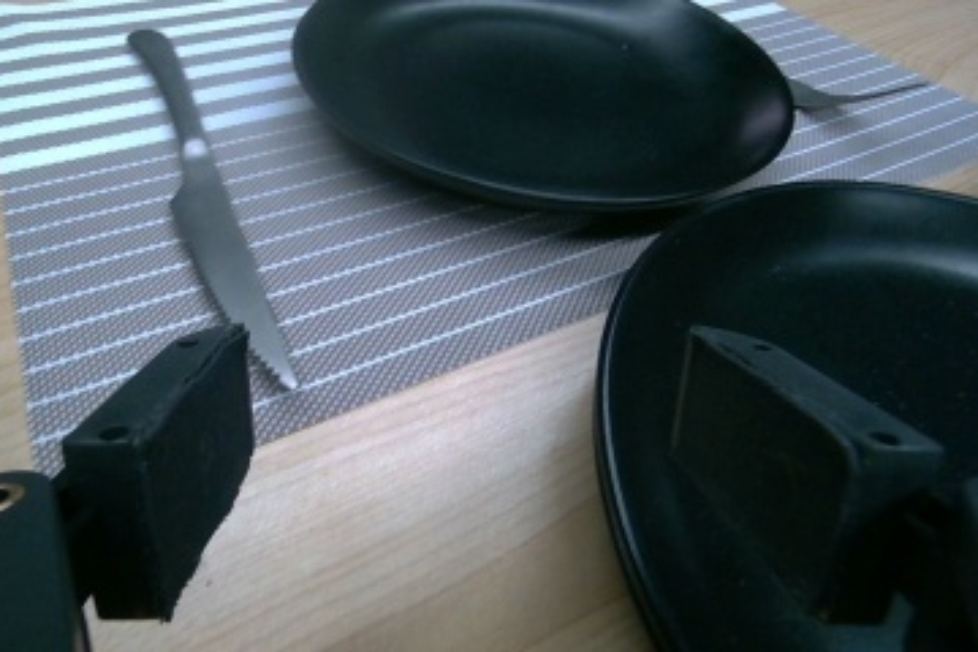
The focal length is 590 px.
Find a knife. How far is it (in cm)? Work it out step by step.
Position in the image: (210, 232)
Edges: (175, 224), (228, 204)
Size in pixels = sqrt((228 - 175)^2 + (224 - 204)^2) = 57 px
Physical size ≈ 2.0 cm
Distance = focal length * physical size / size in pixels = 590 * 2.0 / 57 = 20.7 cm
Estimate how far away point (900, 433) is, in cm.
6.4
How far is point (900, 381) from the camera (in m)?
0.16
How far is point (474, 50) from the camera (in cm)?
28.9
